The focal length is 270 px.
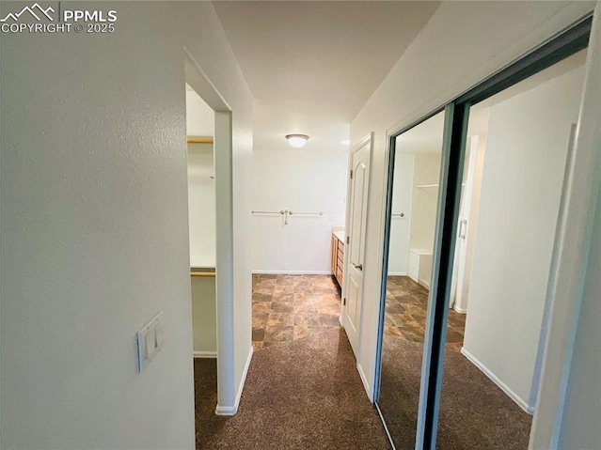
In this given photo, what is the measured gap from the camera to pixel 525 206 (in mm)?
985

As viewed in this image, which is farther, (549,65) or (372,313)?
(372,313)

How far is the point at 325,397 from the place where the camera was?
207 cm

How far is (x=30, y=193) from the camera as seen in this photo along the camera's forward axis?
0.43m

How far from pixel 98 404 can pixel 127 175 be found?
0.53 metres

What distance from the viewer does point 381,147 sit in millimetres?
1946

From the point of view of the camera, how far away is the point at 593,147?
1.68 ft

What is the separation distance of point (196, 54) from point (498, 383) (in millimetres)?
1816

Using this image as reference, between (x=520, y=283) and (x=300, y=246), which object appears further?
(x=300, y=246)

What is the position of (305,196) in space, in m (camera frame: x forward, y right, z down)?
(5.01, 0.08, -0.53)

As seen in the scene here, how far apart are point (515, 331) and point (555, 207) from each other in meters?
0.51

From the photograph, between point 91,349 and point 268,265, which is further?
point 268,265

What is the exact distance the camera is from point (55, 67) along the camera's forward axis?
1.54ft

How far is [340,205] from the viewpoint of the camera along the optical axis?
504 cm

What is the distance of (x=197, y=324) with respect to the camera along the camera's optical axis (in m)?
2.47

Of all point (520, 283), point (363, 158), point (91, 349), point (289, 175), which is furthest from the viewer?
point (289, 175)

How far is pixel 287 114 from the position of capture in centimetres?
274

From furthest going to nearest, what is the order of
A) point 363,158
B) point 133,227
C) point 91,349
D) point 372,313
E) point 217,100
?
1. point 363,158
2. point 372,313
3. point 217,100
4. point 133,227
5. point 91,349

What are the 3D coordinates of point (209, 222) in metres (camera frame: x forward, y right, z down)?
(2.53, -0.86, -0.03)

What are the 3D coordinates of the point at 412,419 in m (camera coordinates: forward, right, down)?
(1.54, 0.64, 1.11)

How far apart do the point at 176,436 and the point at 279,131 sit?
3228mm

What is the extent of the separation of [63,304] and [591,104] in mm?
1071

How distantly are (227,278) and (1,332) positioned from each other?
137cm
